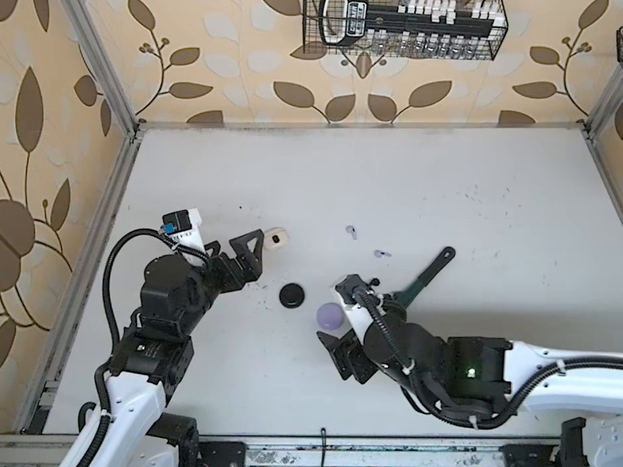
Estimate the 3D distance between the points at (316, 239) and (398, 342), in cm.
49.3
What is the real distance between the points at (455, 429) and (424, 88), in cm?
73.3
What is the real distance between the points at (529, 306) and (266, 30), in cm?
76.8
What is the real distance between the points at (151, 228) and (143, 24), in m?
0.549
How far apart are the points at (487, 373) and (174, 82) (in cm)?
94.4
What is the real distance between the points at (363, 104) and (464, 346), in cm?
74.1
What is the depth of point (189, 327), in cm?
65.2
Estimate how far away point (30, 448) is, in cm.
78.3
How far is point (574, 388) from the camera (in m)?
0.483
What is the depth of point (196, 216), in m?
0.719
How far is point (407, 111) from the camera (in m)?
1.231
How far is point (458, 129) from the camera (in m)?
1.217
